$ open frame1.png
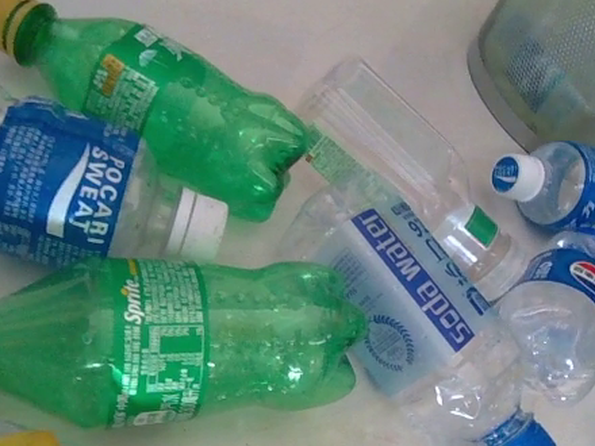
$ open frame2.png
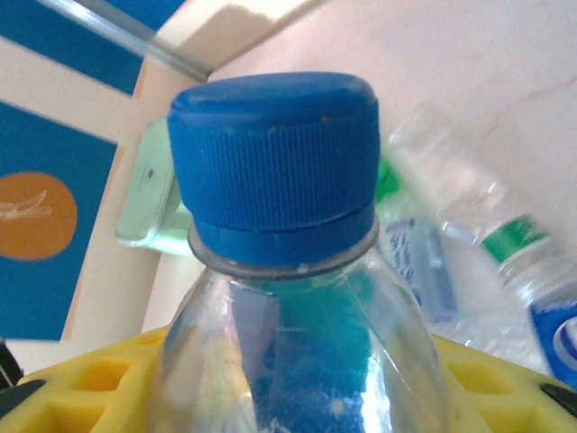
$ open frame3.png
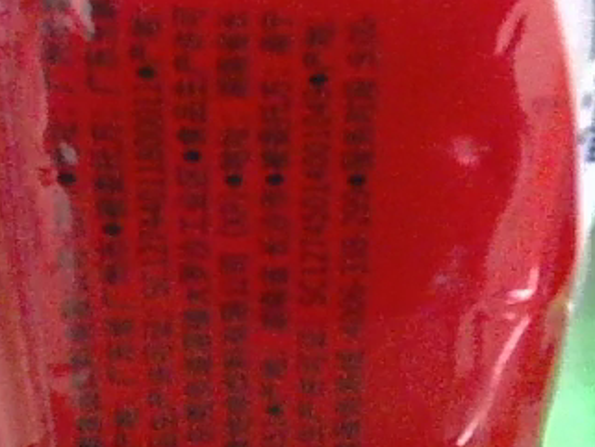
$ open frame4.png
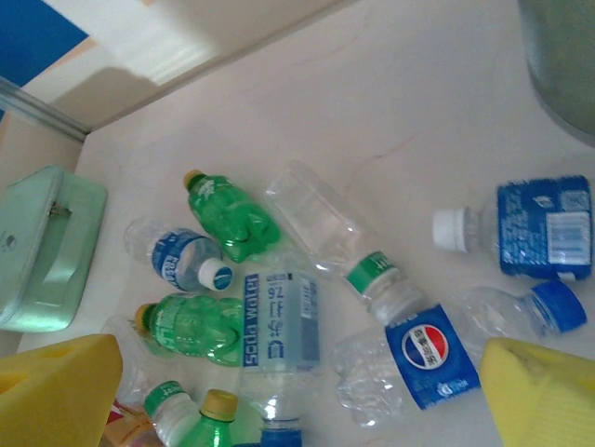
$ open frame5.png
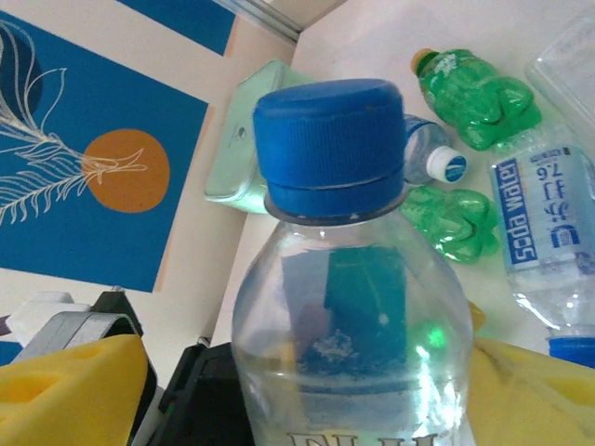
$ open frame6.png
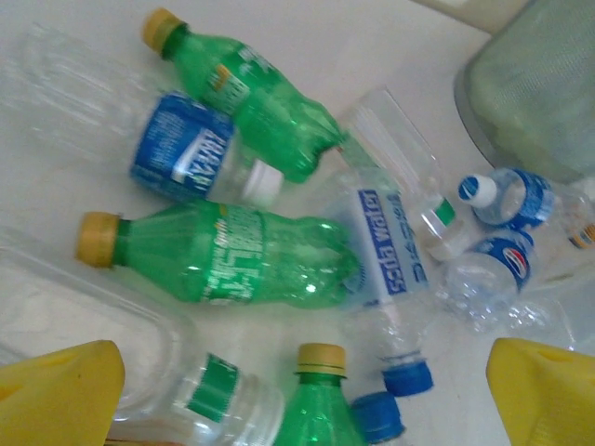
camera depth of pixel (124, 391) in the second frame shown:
0.061 m
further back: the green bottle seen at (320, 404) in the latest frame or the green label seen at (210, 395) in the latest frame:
The green bottle
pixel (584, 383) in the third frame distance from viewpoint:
0.152 m
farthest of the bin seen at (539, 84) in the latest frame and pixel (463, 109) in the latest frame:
Pixel (463, 109) in the latest frame
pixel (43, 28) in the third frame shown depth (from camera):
0.048 m
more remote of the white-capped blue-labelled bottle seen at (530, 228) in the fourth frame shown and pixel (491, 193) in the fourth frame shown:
Pixel (491, 193) in the fourth frame shown
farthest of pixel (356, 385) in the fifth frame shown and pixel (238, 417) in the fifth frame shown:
Pixel (238, 417) in the fifth frame shown
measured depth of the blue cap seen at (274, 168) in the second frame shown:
0.058 m
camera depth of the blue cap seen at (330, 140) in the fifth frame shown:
0.065 m
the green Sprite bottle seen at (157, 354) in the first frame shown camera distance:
0.170 m
